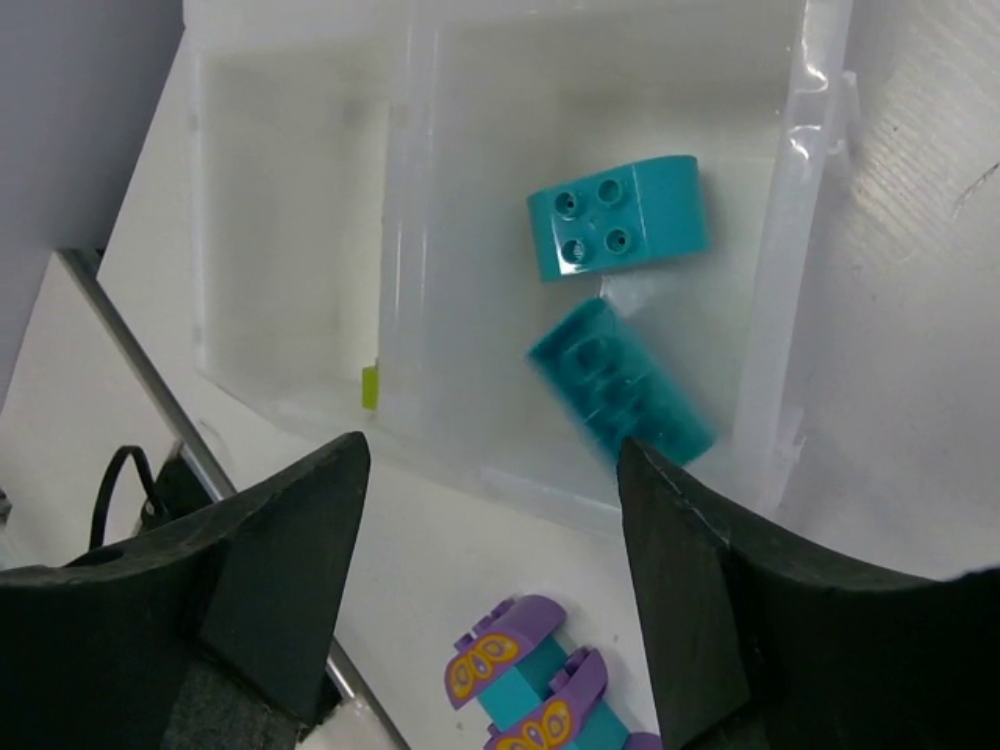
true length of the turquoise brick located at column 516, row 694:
44 millimetres
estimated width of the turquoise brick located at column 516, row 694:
19 millimetres
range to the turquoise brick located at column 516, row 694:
266 millimetres
